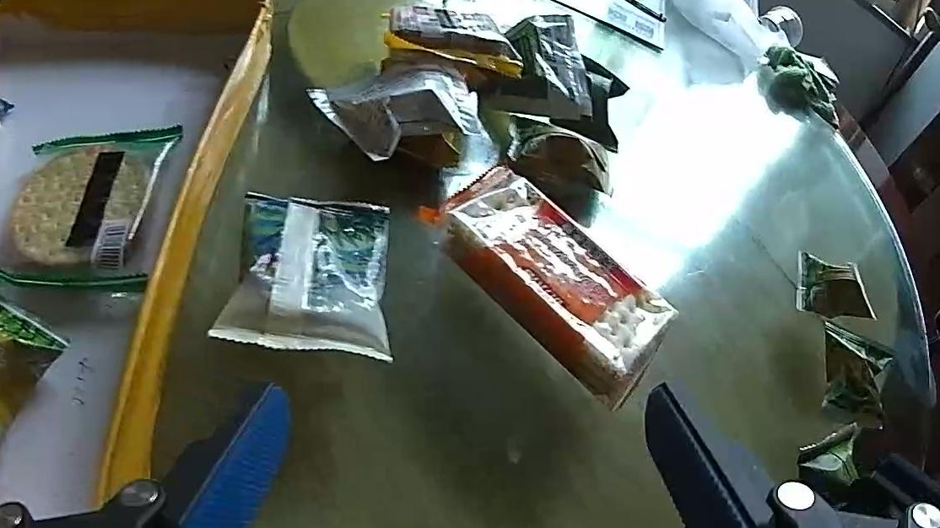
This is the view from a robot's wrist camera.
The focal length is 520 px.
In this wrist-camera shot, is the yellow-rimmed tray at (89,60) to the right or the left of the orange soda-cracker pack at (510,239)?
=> Left.
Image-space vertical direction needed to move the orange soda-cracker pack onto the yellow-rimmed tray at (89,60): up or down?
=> Up.
